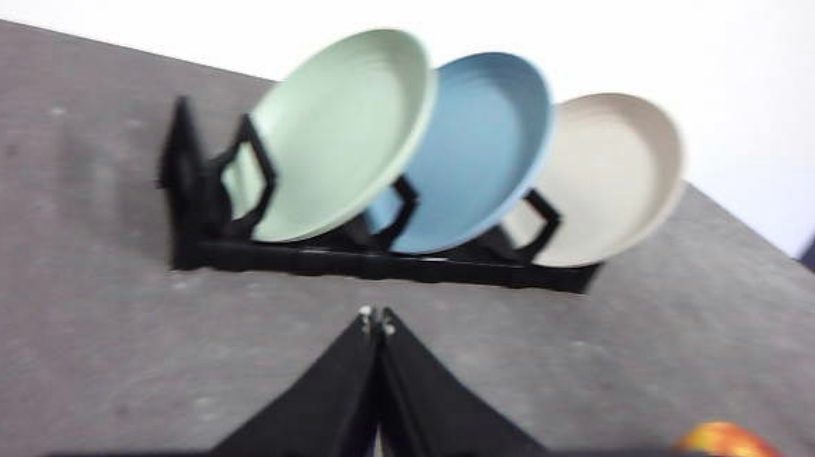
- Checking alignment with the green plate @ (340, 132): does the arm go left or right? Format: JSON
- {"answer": "left"}
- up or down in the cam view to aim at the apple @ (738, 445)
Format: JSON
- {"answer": "down"}
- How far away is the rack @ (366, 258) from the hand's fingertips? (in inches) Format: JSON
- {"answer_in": 14.7}
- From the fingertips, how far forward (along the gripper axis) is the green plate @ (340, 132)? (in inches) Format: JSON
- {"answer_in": 15.3}
